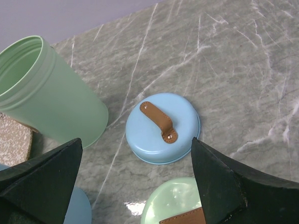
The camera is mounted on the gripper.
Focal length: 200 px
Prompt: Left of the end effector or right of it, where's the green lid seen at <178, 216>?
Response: right

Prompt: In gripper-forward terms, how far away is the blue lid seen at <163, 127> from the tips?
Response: about 7.1 centimeters

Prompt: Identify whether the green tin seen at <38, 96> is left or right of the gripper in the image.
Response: left

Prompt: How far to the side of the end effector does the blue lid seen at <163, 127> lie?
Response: 3.2 centimeters right

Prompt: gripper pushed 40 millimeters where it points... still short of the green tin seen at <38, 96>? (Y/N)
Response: Y

